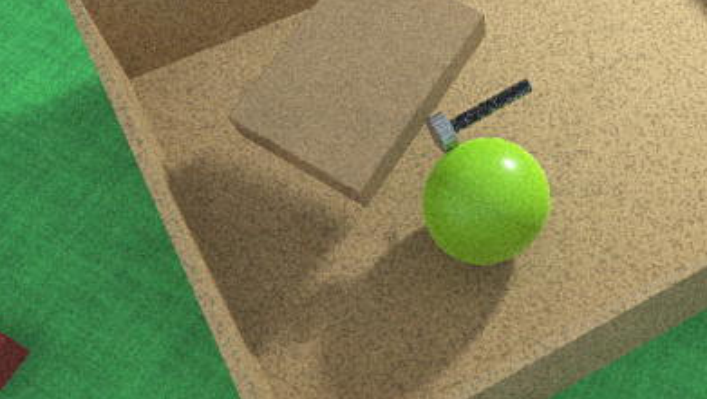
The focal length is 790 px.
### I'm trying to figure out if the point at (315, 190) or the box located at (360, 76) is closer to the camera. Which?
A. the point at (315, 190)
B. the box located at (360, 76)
B

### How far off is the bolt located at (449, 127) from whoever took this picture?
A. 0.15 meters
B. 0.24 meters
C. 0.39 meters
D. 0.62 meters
C

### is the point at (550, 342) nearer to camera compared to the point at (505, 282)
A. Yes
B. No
A

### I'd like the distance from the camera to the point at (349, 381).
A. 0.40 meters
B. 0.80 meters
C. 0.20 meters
A

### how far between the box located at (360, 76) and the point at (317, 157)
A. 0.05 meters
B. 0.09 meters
A

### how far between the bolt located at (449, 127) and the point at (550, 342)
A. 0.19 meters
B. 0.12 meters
B

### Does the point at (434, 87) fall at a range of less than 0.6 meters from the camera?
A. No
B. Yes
B

